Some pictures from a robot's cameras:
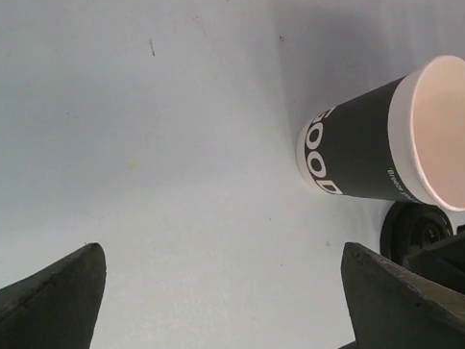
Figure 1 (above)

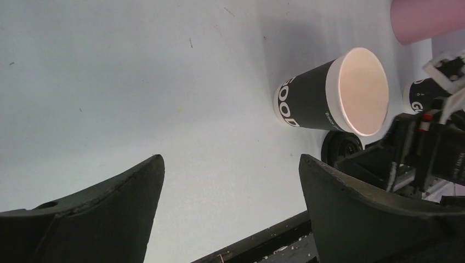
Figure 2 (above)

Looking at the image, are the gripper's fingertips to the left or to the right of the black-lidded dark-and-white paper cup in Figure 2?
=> Left
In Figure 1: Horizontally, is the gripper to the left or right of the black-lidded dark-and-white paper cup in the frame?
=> Left
